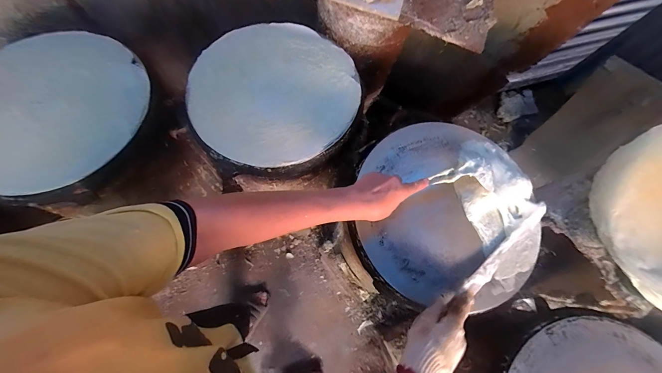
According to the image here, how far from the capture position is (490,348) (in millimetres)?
559

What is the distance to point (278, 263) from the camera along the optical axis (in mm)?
1285

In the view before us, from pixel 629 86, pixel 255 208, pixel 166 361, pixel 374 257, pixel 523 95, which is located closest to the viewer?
pixel 166 361

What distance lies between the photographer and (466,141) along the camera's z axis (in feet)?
1.976

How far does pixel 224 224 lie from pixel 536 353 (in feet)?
1.781

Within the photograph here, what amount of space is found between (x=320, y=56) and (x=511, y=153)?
4.309ft

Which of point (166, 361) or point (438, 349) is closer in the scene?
point (166, 361)

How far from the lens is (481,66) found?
42.81 inches

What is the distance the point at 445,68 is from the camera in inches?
45.22

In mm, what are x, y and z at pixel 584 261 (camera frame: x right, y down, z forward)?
(780, 229, 869)

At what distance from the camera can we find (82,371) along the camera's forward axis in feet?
0.460

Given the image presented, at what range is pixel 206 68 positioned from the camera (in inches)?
24.53

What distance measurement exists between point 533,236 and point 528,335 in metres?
0.183

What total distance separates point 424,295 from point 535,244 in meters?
0.248

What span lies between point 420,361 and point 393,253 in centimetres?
17.6

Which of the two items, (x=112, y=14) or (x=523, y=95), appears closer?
(x=112, y=14)

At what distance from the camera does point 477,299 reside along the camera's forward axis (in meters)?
0.506

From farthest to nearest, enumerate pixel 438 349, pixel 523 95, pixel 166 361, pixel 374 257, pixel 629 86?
pixel 523 95 → pixel 629 86 → pixel 374 257 → pixel 438 349 → pixel 166 361

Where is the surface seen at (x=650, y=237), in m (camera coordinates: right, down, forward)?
(0.607, 0.097, 0.537)

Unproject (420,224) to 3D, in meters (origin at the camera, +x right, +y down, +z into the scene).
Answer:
(0.168, 0.070, 0.528)

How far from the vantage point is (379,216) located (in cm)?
43.3

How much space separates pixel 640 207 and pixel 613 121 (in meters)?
0.920

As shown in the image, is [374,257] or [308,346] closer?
[374,257]
